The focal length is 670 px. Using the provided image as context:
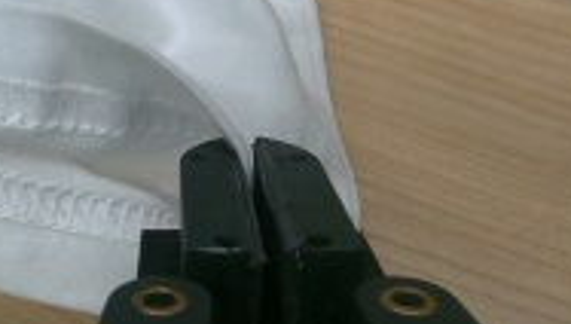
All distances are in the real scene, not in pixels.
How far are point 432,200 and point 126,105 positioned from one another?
0.07 m

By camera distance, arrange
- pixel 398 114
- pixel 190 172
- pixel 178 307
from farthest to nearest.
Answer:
pixel 398 114 → pixel 190 172 → pixel 178 307

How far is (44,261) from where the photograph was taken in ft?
0.30

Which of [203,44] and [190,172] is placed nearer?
[190,172]

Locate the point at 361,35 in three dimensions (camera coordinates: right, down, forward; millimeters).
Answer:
(18, -31, 167)

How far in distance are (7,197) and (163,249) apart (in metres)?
0.03

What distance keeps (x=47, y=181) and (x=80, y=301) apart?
1.8 centimetres

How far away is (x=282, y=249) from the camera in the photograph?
78mm

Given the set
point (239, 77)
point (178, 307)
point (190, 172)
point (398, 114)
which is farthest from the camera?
point (398, 114)

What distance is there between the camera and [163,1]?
13.3 cm

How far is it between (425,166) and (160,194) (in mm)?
69

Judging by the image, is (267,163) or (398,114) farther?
(398,114)

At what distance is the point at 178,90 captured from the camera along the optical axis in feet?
0.35

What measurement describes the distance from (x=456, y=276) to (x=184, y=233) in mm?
74

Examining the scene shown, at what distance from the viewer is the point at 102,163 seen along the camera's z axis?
0.10 metres

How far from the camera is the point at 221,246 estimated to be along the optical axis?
76 mm

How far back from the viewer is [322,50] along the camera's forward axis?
0.525 feet

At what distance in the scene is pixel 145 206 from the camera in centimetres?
9.7

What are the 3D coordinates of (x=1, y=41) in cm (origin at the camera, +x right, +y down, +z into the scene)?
(-4.1, -1.8, 9.1)

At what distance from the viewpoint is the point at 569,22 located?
17.2 centimetres

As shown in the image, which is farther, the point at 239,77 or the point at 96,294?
the point at 239,77

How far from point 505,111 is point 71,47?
0.10 meters

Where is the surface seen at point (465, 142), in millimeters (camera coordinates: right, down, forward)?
(38, -4, 152)
